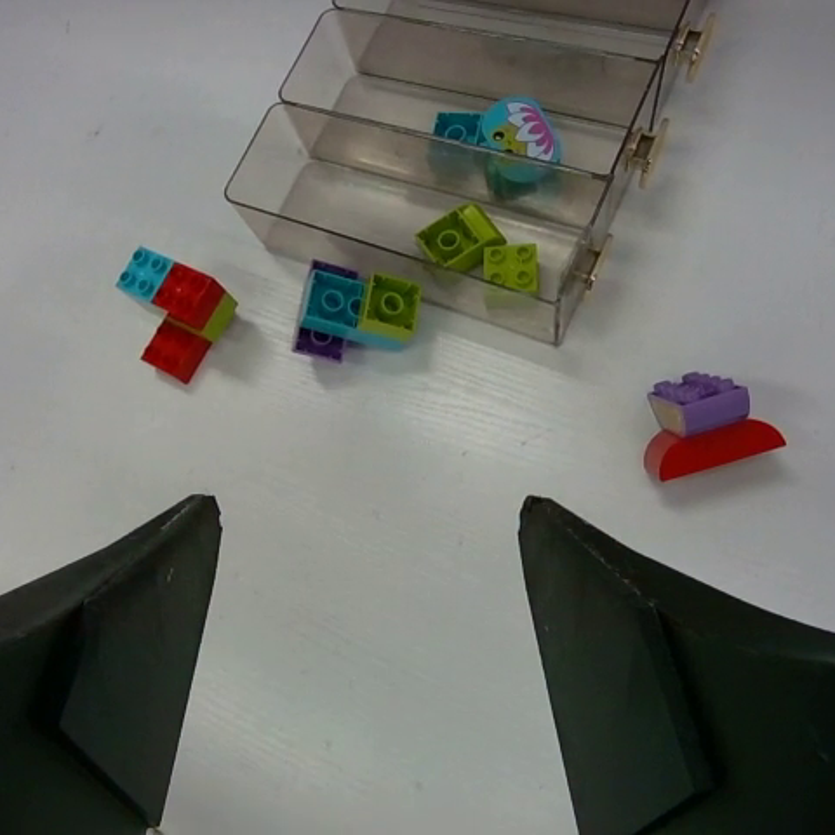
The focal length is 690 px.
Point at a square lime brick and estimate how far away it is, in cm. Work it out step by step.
Location: (454, 242)
Opposite edges: (443, 218), (478, 264)
Size in pixels = sqrt((478 - 443)^2 + (264 - 218)^2) = 58 px
Real size ≈ 3.8 cm
Distance = focal length * real size / size in pixels = 690 * 3.8 / 58 = 45.2 cm
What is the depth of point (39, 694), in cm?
7.3
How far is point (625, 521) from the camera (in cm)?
37.7
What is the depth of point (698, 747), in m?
0.067
